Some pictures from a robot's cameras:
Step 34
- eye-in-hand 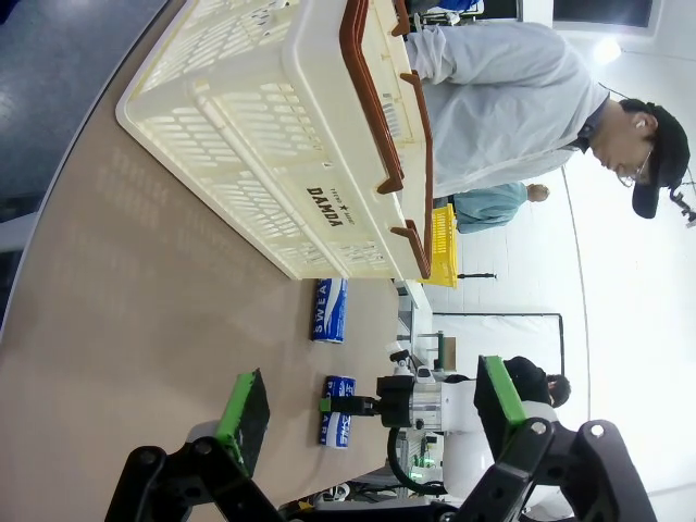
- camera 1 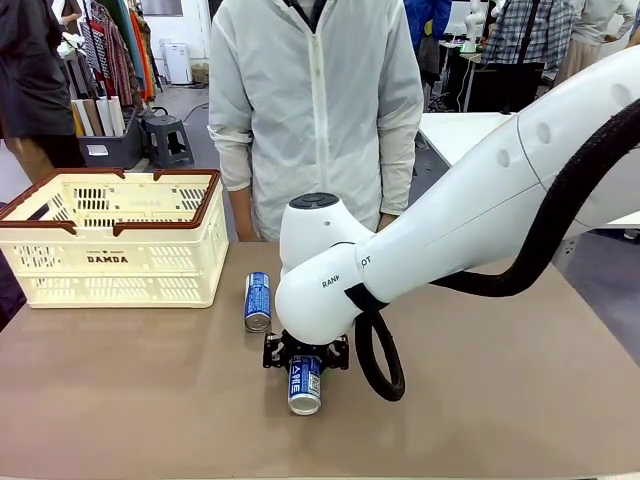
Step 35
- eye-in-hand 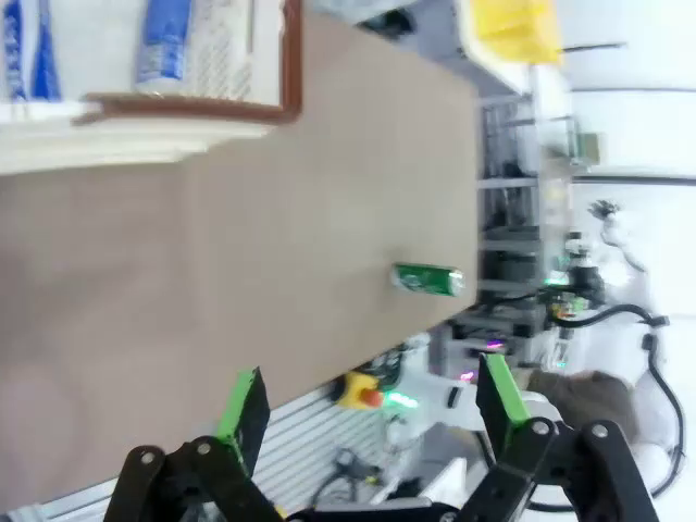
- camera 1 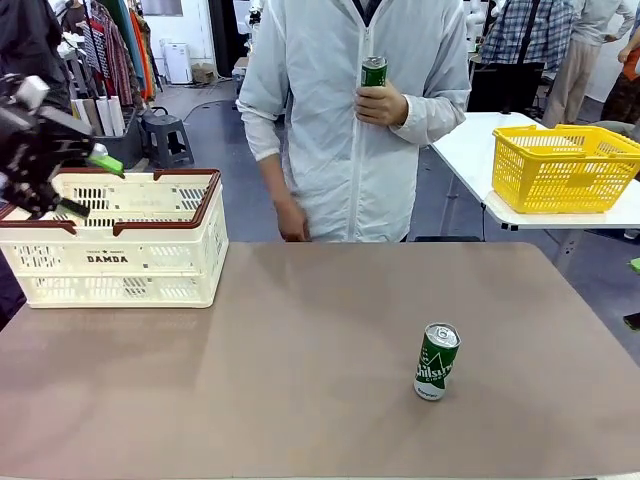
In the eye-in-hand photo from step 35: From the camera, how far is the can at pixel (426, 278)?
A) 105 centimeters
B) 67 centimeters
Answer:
B) 67 centimeters
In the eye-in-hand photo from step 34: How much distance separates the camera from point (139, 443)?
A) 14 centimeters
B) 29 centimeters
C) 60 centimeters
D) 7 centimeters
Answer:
B) 29 centimeters
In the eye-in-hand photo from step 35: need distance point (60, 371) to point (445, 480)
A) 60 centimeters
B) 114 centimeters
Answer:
B) 114 centimeters
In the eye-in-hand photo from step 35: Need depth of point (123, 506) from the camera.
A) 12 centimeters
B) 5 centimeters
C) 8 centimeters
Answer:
C) 8 centimeters
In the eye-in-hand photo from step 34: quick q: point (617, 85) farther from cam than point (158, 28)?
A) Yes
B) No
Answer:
A) Yes
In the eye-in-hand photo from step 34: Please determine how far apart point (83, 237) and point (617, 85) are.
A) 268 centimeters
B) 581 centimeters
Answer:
B) 581 centimeters
